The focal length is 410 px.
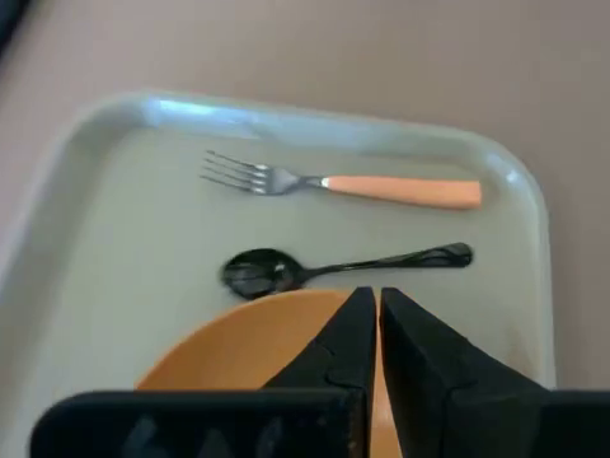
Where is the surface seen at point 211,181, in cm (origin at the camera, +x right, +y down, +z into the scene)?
(-7.1, -3.7, 32.5)

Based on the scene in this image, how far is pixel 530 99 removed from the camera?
34.4cm

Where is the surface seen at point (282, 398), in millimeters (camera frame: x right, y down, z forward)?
(-2, 15, 35)

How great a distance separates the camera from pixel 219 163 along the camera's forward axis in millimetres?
330

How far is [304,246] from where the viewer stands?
301 millimetres

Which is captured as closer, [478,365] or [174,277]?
[478,365]

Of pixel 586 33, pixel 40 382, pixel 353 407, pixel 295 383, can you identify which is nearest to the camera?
pixel 353 407

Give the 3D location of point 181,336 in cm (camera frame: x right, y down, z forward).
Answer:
(-8.3, 7.3, 28.4)

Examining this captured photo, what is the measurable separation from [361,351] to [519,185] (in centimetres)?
28.9

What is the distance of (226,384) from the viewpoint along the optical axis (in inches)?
9.89

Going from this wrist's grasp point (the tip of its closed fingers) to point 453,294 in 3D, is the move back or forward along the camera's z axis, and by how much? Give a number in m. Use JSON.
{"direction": "forward", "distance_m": 0.176}

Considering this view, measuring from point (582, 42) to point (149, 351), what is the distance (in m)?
0.456

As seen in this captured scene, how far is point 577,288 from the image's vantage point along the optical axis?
28.8 centimetres

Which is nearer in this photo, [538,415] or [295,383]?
[538,415]

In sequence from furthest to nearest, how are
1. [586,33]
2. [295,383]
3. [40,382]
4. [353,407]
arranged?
[586,33]
[40,382]
[295,383]
[353,407]

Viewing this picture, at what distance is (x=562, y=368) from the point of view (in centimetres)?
26.6

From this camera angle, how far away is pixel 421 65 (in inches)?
14.26

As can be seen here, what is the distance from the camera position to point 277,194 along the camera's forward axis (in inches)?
12.51

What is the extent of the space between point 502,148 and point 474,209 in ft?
0.169

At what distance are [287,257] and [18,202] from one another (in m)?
0.215

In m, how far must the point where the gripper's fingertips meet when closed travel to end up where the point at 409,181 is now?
0.212

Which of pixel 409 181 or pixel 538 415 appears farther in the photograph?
pixel 409 181

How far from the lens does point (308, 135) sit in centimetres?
32.8

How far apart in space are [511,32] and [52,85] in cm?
41.7

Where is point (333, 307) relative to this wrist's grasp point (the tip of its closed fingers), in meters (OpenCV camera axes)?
(-0.001, 0.029, 0.149)

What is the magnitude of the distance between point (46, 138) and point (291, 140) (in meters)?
0.202

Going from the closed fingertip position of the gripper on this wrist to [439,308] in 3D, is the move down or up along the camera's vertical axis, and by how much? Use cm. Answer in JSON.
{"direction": "down", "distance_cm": 3.5}
